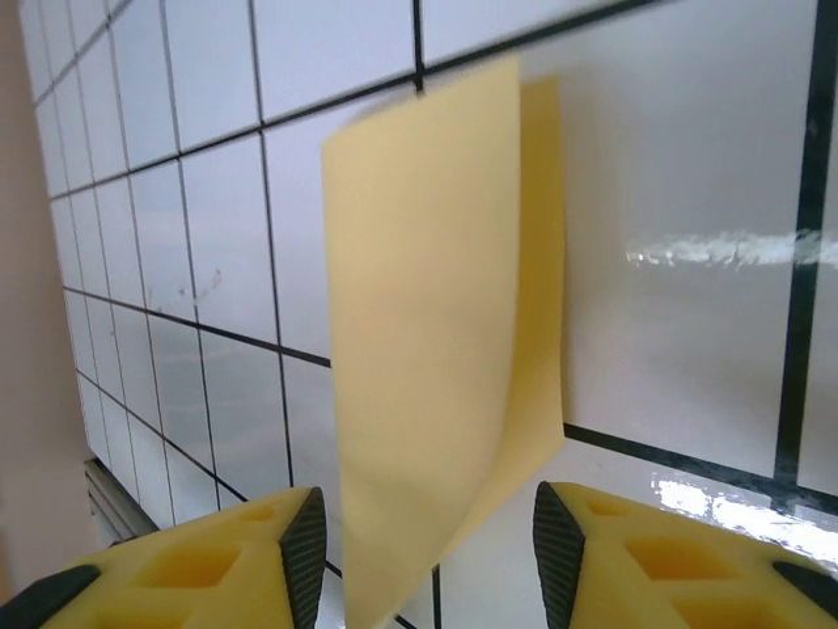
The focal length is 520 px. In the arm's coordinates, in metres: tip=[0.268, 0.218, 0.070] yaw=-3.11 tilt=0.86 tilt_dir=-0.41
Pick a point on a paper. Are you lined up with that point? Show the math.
Paper: pixel (443, 189)
Going straight down, the gripper lands at: (591, 431)
Offset right in the picture: about -0.038 m
Offset up in the picture: about 0.063 m
Picture right, in the arm's axes = (cos(yaw), sin(yaw)) = (cos(-3.11), sin(-3.11)) = (-1.000, -0.032)
Picture up, in the arm's axes = (-sin(yaw), cos(yaw)) = (0.032, -1.000)
Move = offset right * picture right + offset up * picture up = -0.038 * (-1.000, -0.032) + 0.063 * (0.032, -1.000) = (0.040, -0.062) m
Target = tip + move = (0.268, 0.218) + (0.040, -0.062) = (0.308, 0.156) m
Length of the move = sqrt(0.040^2 + (-0.062)^2) = 0.074 m
Lined up (within 0.02 m)? 0.074 >= 0.02, so no
